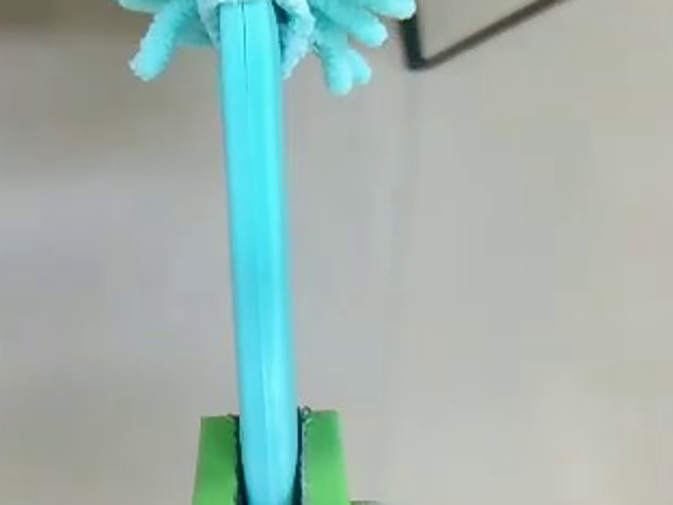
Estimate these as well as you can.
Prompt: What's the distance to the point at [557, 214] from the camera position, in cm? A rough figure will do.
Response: 45 cm

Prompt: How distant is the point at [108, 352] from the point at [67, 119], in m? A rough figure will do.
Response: 0.11 m

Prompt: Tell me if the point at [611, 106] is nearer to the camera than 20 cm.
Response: no

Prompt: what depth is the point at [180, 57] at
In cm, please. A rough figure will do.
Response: 36 cm

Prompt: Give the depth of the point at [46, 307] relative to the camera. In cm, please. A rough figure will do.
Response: 33 cm

